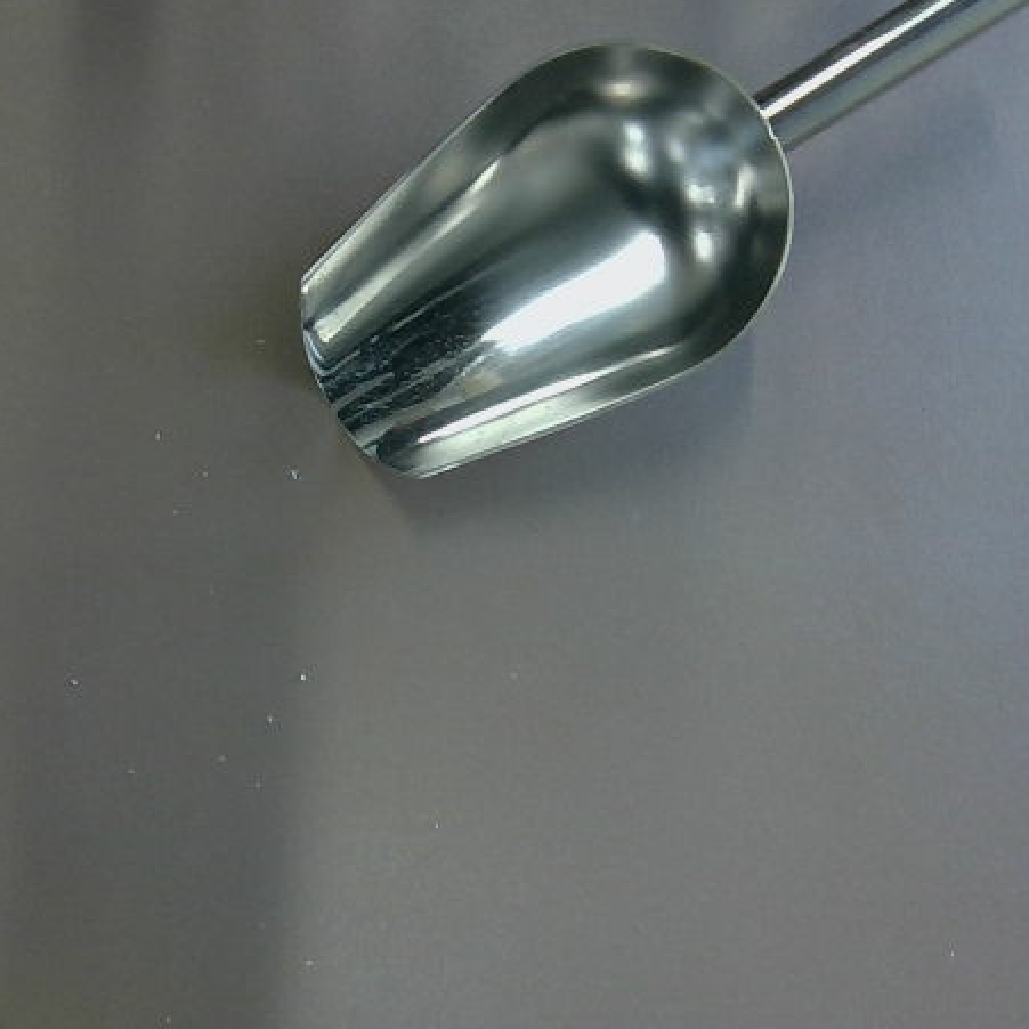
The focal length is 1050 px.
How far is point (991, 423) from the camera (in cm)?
33.4
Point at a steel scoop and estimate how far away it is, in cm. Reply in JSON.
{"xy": [589, 240], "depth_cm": 31.0}
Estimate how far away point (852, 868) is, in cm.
32.7
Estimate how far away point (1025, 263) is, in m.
0.337
